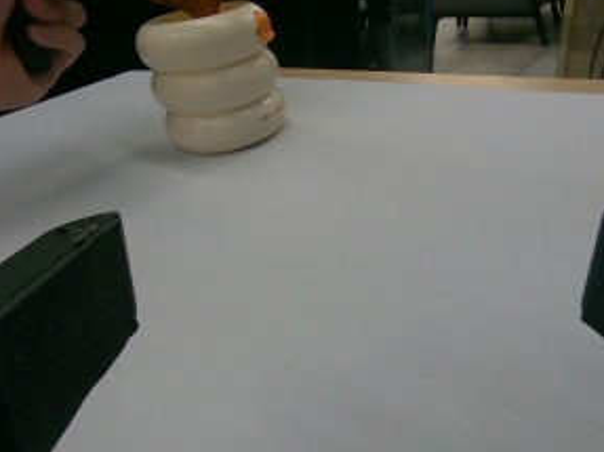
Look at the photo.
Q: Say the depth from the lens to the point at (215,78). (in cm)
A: about 33.8 centimeters
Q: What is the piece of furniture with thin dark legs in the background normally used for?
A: Sitting on
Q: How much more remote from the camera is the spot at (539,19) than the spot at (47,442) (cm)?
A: about 291.9 centimeters
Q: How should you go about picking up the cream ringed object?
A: Approach it slowly, keep clear of the nearby hand, and close your jaws gently around its rounded sides.
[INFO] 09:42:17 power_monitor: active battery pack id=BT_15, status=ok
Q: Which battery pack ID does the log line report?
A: BT_15
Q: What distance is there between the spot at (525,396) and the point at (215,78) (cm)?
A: about 28.6 centimeters
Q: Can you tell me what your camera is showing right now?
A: A cream-coloured object shaped like stacked rings, with orange parts, stands towards the back of a white surface, with part of a hand at the upper left and dark gripper jaws at the edges.
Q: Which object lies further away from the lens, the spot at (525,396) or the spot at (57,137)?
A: the spot at (57,137)
